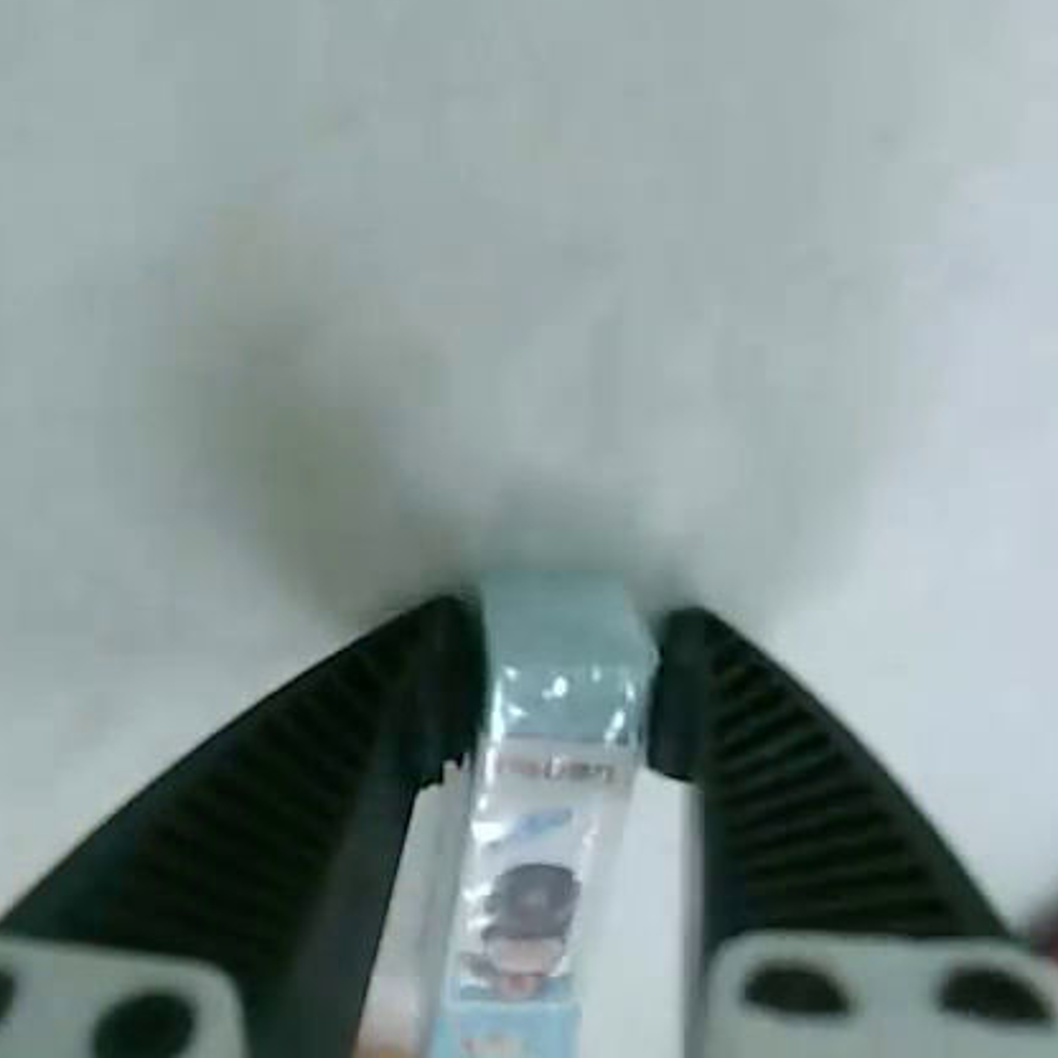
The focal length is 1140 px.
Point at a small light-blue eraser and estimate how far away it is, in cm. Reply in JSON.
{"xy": [550, 756], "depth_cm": 11.2}
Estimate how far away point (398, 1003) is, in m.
0.15
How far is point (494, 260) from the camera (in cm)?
11.0
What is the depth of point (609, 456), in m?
0.12
